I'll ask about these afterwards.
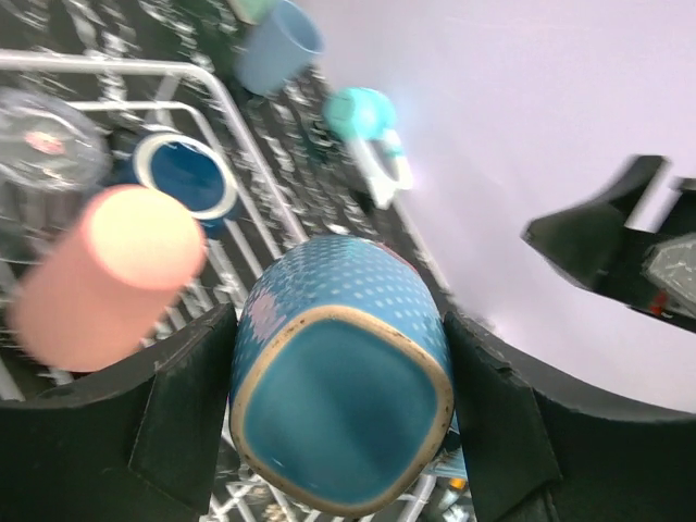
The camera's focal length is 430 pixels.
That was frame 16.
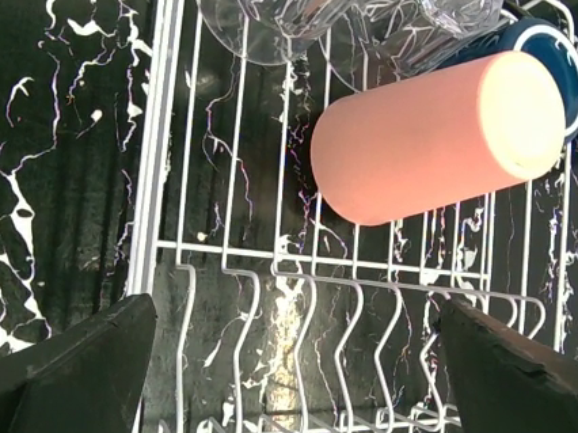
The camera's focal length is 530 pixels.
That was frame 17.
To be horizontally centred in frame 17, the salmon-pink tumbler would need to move left.
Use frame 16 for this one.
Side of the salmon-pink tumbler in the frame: left.
